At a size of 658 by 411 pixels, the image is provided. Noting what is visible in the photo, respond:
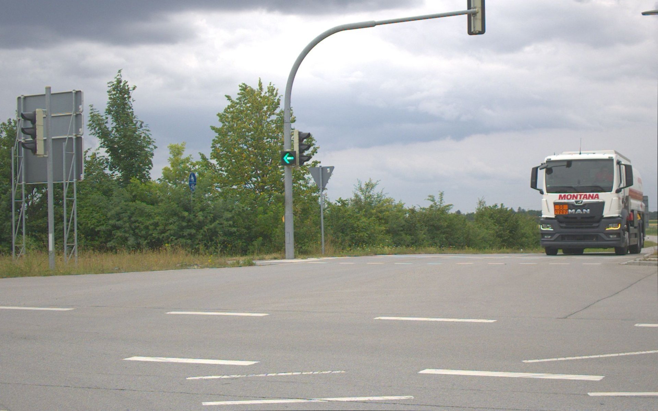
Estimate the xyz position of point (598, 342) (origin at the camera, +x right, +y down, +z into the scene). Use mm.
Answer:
(2700, 1394, 11660)

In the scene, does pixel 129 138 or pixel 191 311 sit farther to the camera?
pixel 129 138

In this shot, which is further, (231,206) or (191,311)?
(231,206)

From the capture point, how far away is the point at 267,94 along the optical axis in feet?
122

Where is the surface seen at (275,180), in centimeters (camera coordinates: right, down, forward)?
(-164, -65, 3721)

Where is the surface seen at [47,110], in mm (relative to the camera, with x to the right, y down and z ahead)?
(-5649, -1834, 23739)

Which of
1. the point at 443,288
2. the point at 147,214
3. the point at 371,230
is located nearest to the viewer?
the point at 443,288

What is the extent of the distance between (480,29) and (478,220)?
32686 mm

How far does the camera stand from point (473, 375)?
31.4 feet

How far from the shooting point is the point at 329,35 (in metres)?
30.2

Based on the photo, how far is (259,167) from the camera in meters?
36.5

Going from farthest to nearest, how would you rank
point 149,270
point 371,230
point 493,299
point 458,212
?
point 458,212 > point 371,230 > point 149,270 > point 493,299

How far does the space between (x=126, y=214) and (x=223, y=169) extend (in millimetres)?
4509

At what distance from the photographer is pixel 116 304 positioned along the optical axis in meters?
16.5

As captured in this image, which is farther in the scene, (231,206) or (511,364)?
(231,206)

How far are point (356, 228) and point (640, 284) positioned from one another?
67.4 ft

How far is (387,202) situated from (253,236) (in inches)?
438

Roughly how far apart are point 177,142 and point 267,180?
10.6ft

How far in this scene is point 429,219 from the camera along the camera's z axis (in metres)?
51.1

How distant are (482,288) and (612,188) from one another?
54.1ft

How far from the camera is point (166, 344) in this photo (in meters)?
12.0

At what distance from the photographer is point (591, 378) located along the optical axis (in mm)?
9396

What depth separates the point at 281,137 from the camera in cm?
3666
